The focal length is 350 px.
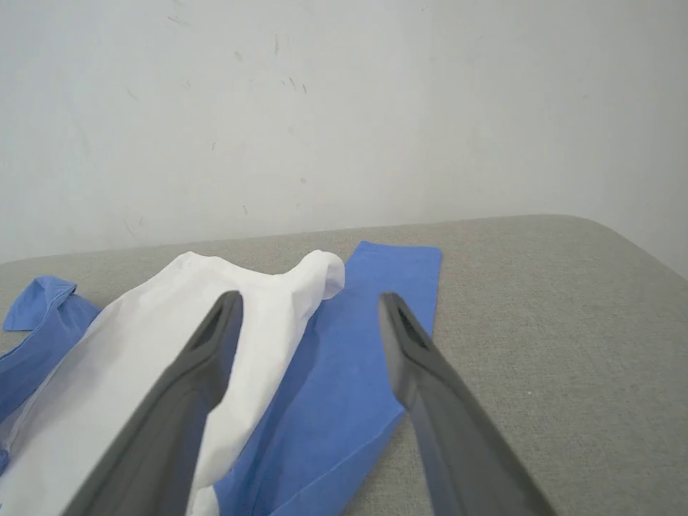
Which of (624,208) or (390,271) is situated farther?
(624,208)

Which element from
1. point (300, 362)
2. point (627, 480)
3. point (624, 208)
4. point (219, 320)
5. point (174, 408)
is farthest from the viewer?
point (624, 208)

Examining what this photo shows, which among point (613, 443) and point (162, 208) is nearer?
point (613, 443)

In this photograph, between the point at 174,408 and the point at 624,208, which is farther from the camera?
the point at 624,208

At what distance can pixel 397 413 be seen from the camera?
0.769 ft

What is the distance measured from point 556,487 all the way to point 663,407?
10.5cm

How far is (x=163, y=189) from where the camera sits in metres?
0.661

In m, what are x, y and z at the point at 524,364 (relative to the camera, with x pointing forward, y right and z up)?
(0.283, 0.138, -0.082)

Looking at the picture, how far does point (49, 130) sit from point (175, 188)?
25.1 cm

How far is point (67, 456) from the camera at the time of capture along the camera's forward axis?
0.781ft

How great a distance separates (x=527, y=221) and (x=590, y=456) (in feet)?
1.156

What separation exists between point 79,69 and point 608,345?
2.611ft

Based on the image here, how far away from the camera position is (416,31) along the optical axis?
51.9 centimetres

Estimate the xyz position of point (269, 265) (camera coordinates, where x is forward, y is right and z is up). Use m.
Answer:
(0.446, -0.096, -0.010)

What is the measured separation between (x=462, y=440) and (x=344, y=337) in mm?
251

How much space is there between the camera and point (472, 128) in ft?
1.956

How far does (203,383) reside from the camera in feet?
0.247

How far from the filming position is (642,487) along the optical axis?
20.8 cm

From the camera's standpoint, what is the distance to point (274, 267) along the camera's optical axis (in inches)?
17.21

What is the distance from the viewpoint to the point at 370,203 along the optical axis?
26.42 inches

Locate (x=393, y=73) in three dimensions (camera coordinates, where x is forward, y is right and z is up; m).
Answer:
(0.550, 0.076, 0.285)

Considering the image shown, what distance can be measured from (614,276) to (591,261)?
31 millimetres

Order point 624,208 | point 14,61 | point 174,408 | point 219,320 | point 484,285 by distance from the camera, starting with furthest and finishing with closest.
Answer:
point 624,208 > point 14,61 > point 484,285 > point 219,320 > point 174,408
